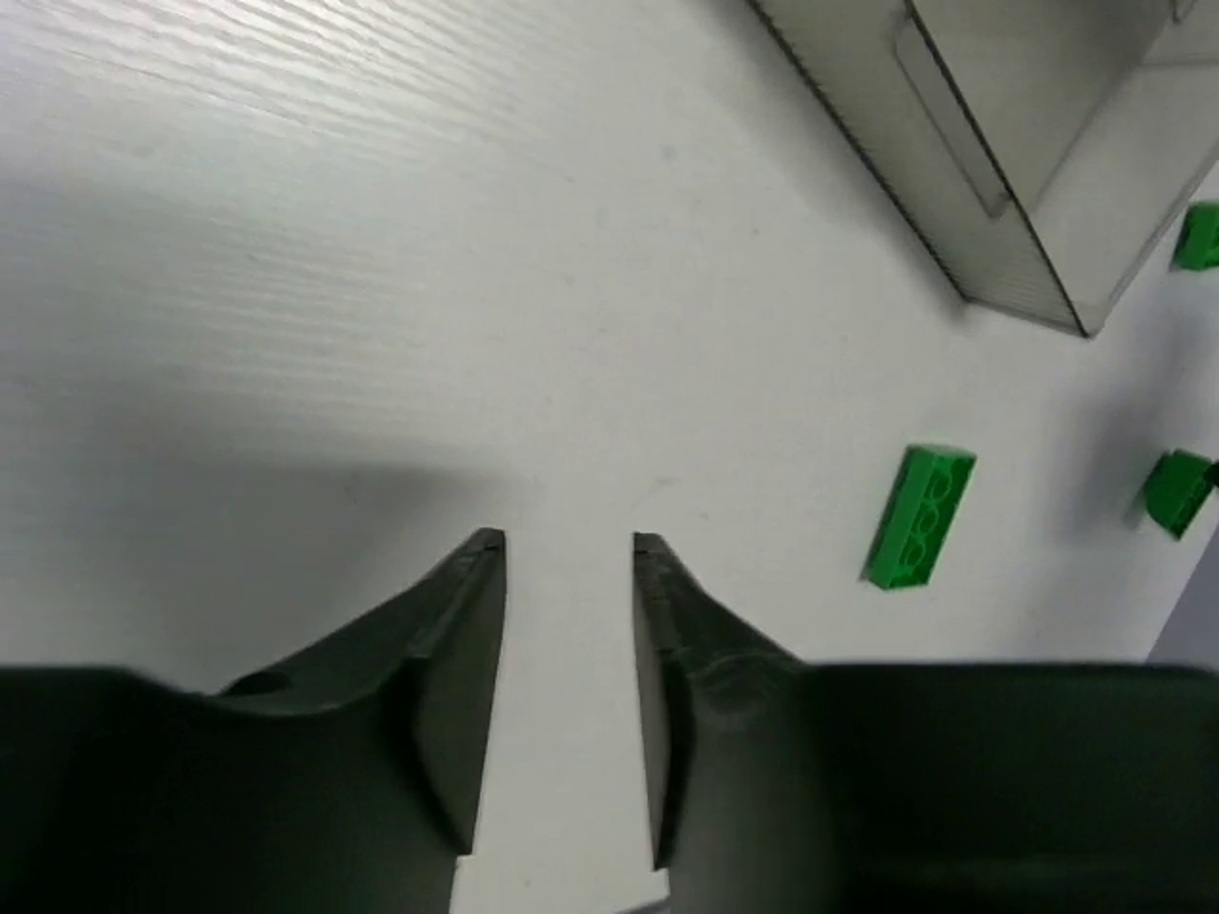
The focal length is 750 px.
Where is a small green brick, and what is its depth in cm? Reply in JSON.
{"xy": [934, 476], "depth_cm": 31.3}
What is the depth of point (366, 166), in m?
0.165
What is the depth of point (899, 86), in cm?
19.0
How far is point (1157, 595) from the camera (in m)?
0.542
